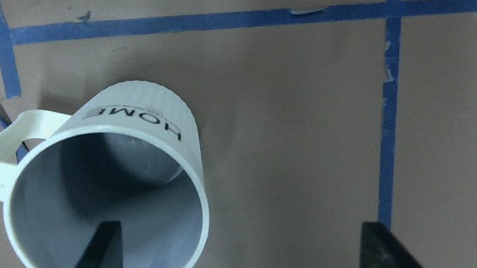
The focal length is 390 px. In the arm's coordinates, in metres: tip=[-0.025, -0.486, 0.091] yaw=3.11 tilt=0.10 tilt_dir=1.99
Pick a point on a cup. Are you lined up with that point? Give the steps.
Cup: pixel (119, 160)
Spot straight below the gripper: (221, 147)
Error right in the picture ~ -0.067 m
Error up in the picture ~ -0.007 m
Picture right, in the arm's axes = (cos(yaw), sin(yaw)) = (cos(3.11), sin(3.11)) = (-1.000, 0.032)
Picture up, in the arm's axes = (-sin(yaw), cos(yaw)) = (-0.032, -1.000)
Move = error right * picture right + error up * picture up = -0.067 * (-1.000, 0.032) + (-0.007) * (-0.032, -1.000) = (0.067, 0.005) m
Target = tip + move = (-0.025, -0.486) + (0.067, 0.005) = (0.042, -0.481) m
Distance to move = sqrt(0.067**2 + 0.005**2) = 0.067 m
Lined up (within 0.02 m)? 0.067 >= 0.02, so no
